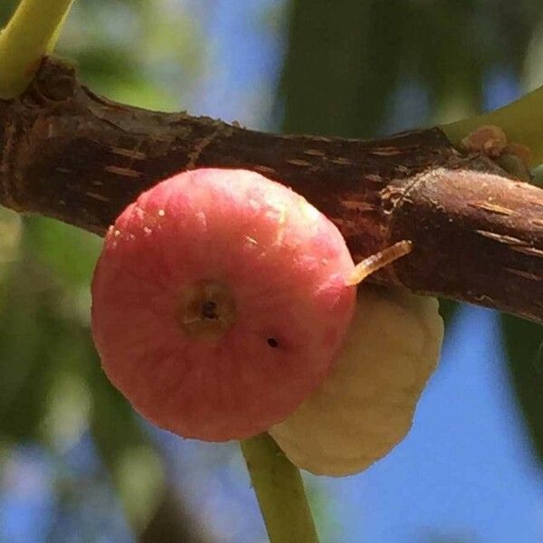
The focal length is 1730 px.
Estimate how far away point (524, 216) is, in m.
0.071
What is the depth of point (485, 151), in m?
0.077
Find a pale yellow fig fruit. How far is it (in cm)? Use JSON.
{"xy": [366, 385], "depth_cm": 7.6}
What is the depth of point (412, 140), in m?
0.078
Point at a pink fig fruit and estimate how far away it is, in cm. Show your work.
Position in the image: (220, 302)
Endpoints: (166, 427), (271, 183)
Span in the image = sqrt((271 - 166)**2 + (427 - 183)**2) = 266 px
Physical span ~ 1.0 cm
Depth = focal length * physical span / span in the image = 1730 * 1.0 / 266 = 6.5 cm
